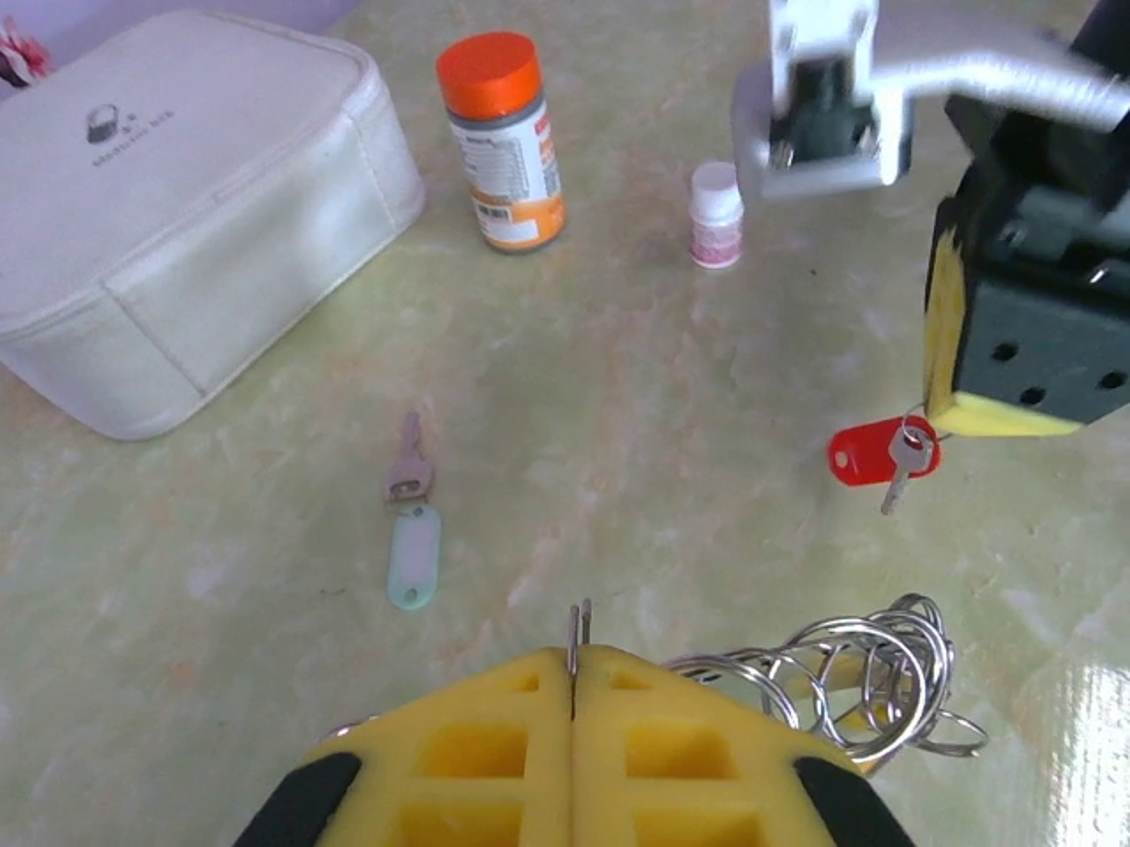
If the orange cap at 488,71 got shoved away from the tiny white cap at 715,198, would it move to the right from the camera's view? no
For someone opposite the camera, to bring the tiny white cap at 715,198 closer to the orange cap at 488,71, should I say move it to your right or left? right
